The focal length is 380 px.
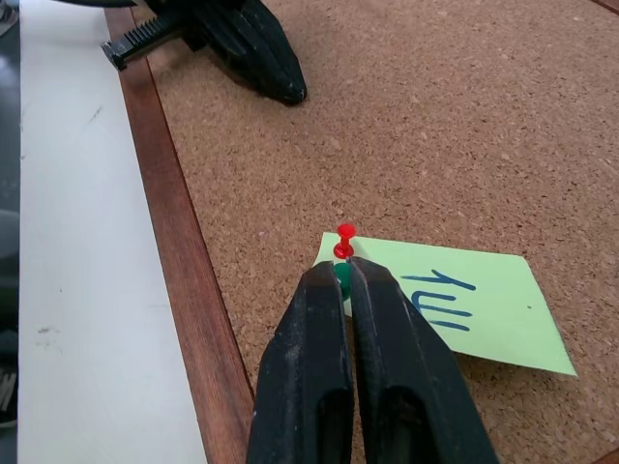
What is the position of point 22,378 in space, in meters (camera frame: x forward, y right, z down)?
(0.139, -0.104, 0.053)

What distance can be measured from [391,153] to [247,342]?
0.101m

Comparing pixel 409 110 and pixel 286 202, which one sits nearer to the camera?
pixel 286 202

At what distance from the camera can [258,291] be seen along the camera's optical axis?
138 mm

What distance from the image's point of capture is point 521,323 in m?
0.121

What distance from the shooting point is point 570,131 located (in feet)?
0.551

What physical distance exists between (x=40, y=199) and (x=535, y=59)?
0.262 metres

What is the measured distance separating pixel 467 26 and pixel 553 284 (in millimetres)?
163

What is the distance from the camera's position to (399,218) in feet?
0.493

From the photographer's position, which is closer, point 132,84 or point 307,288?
point 307,288

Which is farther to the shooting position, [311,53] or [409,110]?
[311,53]

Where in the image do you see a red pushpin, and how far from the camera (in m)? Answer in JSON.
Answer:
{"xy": [343, 243], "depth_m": 0.138}

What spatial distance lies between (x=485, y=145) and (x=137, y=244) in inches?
6.23

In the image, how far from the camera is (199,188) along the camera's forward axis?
0.167 metres

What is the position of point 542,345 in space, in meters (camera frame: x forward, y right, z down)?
(0.115, 0.072, 0.034)

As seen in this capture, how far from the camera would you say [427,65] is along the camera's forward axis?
0.201m

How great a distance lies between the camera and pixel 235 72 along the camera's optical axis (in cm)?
20.4

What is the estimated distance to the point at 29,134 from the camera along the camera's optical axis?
213 mm
